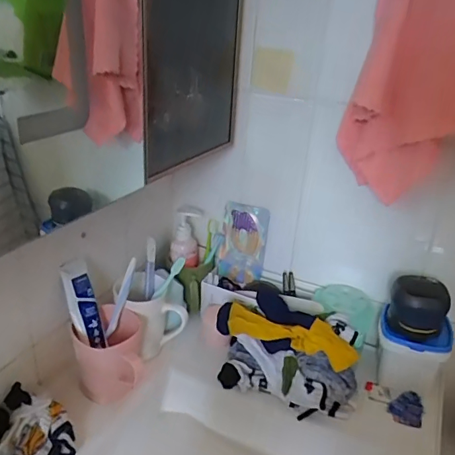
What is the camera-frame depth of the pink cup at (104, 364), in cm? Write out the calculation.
Edge pixels: (107, 303), (107, 403)
Physical size parallel to the image plane ≈ 13.9 cm
Size in pixels = 403 − 303 = 100 px
Focal length ≈ 450 px
Depth = focal length × physical size / size in pixels = 450 × 13.9 / 100 = 62.5 cm
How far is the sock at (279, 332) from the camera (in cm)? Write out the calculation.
Edge pixels: (217, 311), (358, 355)
Physical size parallel to the image plane ≈ 21.7 cm
Size in pixels = √((358 − 217)² + (355 − 311)²) = 148 px
Depth = focal length × physical size / size in pixels = 450 × 21.7 / 148 = 66.0 cm
